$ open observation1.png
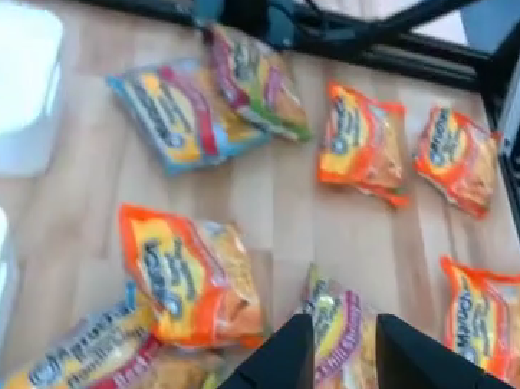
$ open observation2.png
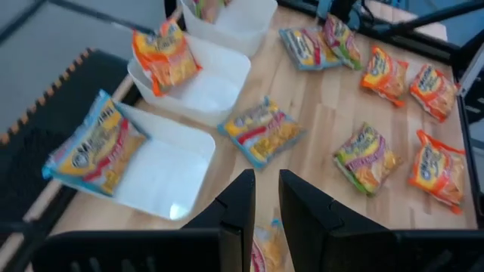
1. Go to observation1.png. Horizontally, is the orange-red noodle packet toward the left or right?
right
